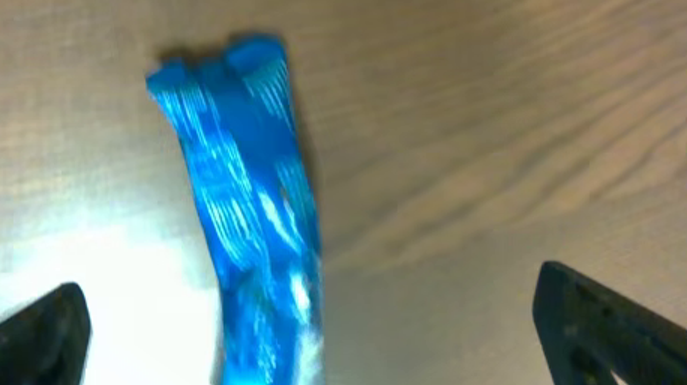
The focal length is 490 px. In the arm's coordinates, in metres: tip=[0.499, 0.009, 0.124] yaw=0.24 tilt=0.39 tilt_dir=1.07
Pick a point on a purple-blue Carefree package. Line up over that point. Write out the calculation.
Purple-blue Carefree package: pixel (222, 96)
Going straight down, the gripper lands at: (224, 178)
Error right in the image ~ 0.000 m
Error up in the image ~ 0.034 m
Image right, in the arm's axes = (cos(yaw), sin(yaw)) = (cos(0.24), sin(0.24)) = (0.971, 0.238)
Image up, in the arm's axes = (-sin(yaw), cos(yaw)) = (-0.238, 0.971)
Move = error right * image right + error up * image up = 0.000 * (0.971, 0.238) + 0.034 * (-0.238, 0.971) = (-0.008, 0.033) m
Goal = tip + move = (0.499, 0.009) + (-0.008, 0.033) = (0.491, 0.042) m
Length of the move = sqrt((-0.008)**2 + 0.033**2) = 0.034 m
Lined up to begin with (within 0.02 m)? 0.034 >= 0.02, so no
